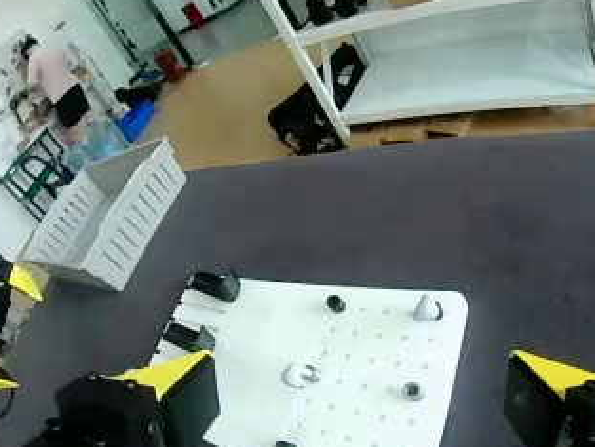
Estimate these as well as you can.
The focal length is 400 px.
range delta the spot at (525, 4) minus the spot at (422, 4): 22.5 cm
the spot at (57, 282) depth from viewpoint: 67.0 cm
spatial distance the spot at (422, 4) to the spot at (234, 200): 100.2 cm
depth of the spot at (384, 194): 38.3 cm
closer to viewer the spot at (234, 200) vs the spot at (179, 75): the spot at (234, 200)
